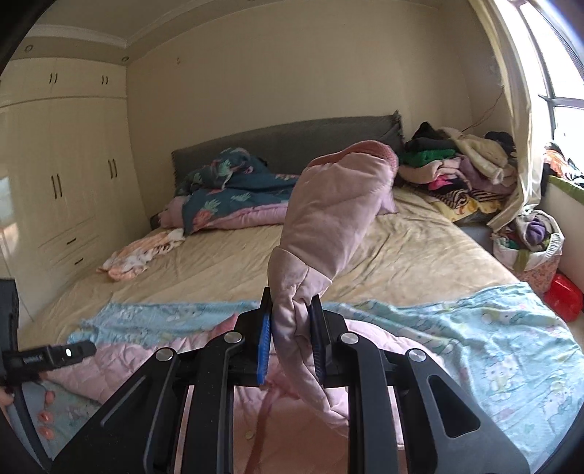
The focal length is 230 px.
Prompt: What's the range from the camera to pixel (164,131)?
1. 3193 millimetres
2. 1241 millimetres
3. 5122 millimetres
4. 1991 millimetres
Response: 4

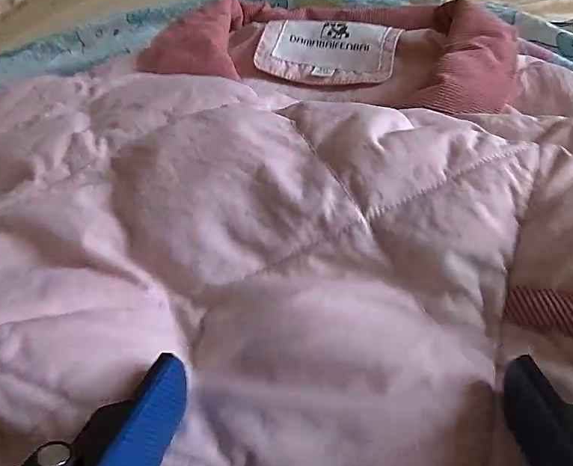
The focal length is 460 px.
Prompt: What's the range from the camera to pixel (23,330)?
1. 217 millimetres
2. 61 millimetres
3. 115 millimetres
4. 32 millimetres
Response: 3

